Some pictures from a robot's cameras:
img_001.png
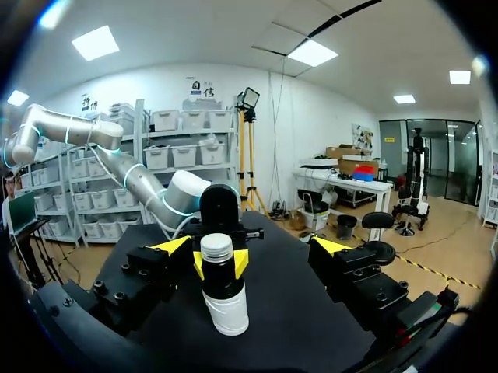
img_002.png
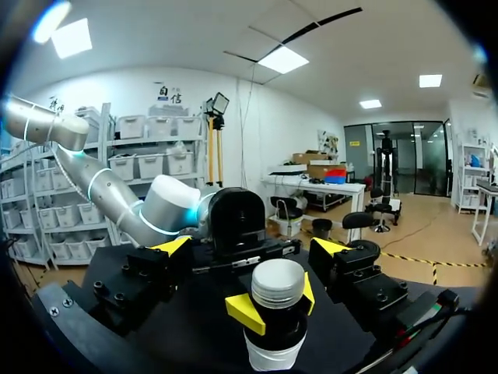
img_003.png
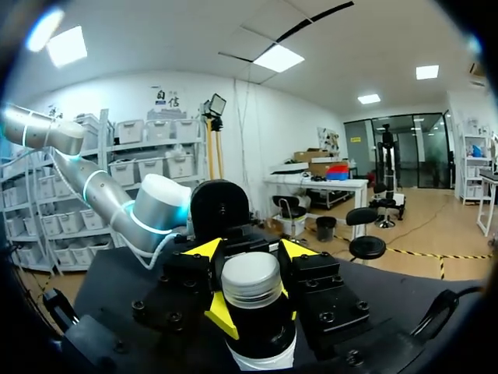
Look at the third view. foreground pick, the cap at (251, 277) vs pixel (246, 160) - The cap at (251, 277).
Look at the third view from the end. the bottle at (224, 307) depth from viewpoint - 0.2 m.
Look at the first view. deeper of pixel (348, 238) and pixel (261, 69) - Pixel (261, 69).
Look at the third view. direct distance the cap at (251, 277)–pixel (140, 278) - 0.4 m.
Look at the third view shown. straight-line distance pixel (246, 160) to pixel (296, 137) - 1.3 m.
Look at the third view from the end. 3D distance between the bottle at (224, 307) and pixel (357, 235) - 2.1 m.
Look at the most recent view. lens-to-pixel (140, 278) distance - 0.3 m.
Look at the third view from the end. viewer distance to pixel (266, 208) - 2.7 m.
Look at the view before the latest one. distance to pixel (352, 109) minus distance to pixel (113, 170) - 2.4 m.
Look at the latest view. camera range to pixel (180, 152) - 1.5 m.
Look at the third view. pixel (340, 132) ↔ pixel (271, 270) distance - 5.2 m.
